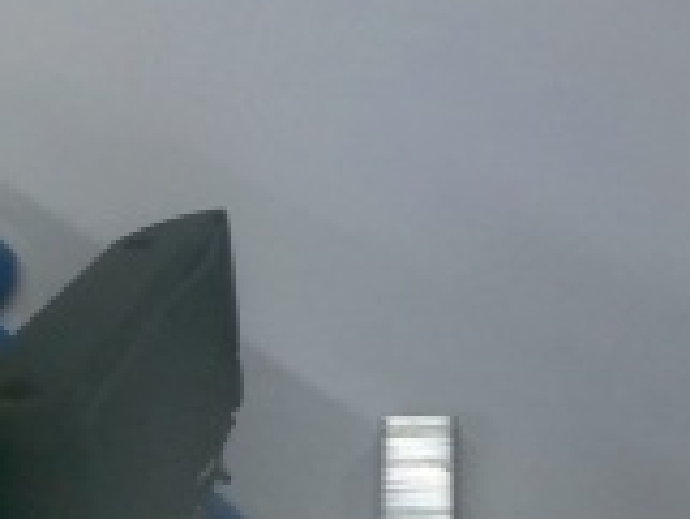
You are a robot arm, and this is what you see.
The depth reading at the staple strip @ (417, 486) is 16 centimeters.
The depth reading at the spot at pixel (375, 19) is 21 centimeters.
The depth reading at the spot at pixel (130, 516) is 8 centimeters.
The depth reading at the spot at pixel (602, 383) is 17 centimeters.
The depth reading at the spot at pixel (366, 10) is 22 centimeters.
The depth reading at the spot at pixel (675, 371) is 16 centimeters.
